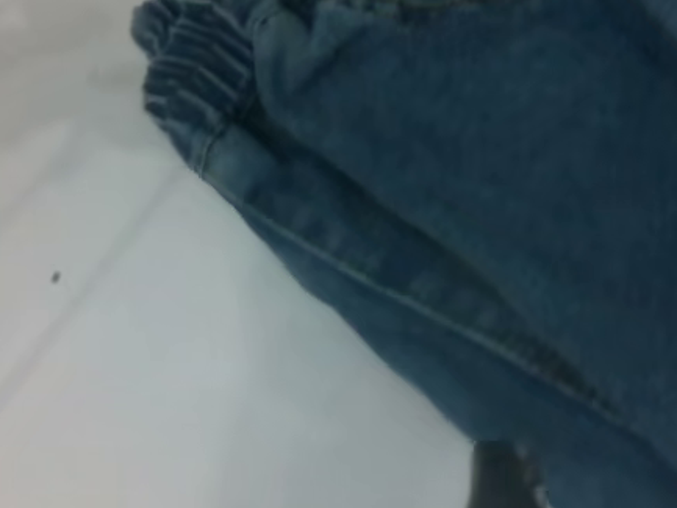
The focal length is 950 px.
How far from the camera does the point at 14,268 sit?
1.250 ft

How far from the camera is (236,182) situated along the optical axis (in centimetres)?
32.2

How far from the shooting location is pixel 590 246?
0.27m

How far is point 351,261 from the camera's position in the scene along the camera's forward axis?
0.960 feet

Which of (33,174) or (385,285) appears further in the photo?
(33,174)

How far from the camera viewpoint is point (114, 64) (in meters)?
0.41

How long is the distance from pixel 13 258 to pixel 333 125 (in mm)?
150

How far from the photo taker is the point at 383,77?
31.4 centimetres

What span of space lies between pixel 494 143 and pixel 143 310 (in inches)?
5.50

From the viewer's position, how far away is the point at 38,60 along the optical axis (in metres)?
0.43

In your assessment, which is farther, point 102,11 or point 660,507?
point 102,11

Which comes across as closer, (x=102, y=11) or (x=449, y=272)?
(x=449, y=272)

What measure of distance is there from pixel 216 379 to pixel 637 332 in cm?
13.9

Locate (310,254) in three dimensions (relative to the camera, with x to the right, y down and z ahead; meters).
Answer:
(-0.009, 0.000, 0.301)

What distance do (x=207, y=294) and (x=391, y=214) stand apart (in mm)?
76

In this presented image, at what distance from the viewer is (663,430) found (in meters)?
0.24

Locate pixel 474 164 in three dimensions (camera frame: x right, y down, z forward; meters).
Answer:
(0.042, -0.028, 0.291)

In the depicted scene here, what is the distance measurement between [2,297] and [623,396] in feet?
0.80

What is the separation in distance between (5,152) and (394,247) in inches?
7.98

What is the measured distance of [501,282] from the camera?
0.892 ft

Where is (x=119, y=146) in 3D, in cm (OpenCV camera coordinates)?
(-8.7, -4.3, 38.5)
